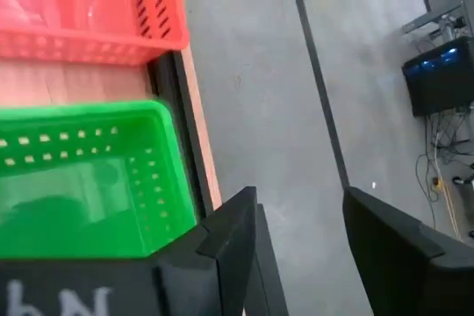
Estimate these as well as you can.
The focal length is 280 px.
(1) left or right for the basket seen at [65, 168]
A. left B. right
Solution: A
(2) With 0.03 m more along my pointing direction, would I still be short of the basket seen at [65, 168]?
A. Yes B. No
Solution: A
